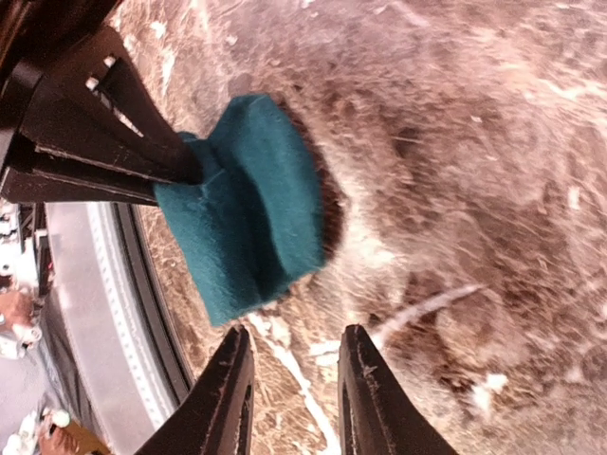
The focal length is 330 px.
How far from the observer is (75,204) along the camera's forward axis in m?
0.35

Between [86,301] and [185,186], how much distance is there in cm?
34.1

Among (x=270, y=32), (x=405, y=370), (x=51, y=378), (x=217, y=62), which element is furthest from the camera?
(x=51, y=378)

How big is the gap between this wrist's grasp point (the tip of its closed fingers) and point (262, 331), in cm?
6.6

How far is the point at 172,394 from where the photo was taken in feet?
0.72

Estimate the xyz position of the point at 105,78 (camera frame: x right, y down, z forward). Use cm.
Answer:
(-7.7, -6.1, 10.8)

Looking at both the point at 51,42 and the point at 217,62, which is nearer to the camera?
the point at 51,42

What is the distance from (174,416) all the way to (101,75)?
0.389 feet

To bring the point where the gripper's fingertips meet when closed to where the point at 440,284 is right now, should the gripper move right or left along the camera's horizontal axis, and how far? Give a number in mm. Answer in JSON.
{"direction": "right", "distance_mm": 43}

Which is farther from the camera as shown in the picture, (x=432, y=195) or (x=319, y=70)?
(x=319, y=70)

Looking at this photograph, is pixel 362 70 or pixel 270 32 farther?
pixel 270 32

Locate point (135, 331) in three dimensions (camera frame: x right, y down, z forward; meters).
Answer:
(-0.130, 0.085, 0.236)

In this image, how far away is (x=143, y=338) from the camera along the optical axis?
23.5 centimetres

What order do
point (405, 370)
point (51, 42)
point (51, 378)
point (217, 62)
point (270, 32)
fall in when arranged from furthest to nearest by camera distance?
point (51, 378)
point (217, 62)
point (270, 32)
point (405, 370)
point (51, 42)

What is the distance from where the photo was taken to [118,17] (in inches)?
9.99

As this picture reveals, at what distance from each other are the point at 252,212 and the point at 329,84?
57 mm

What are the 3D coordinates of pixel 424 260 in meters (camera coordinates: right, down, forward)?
(0.039, 0.010, 0.093)

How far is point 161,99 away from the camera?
188 millimetres

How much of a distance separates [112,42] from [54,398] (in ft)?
3.42

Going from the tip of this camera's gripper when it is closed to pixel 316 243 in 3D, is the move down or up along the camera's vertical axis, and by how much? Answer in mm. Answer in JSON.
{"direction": "up", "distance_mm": 25}

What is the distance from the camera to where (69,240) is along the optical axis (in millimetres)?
394

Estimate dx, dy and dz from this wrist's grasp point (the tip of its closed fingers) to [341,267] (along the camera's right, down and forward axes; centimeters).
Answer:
(1.6, -1.6, 3.1)

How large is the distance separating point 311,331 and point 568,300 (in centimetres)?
9.2

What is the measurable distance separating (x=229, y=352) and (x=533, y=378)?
0.09 metres

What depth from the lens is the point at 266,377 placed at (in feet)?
0.47

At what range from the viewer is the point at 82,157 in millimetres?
89

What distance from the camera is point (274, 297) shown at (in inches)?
5.05
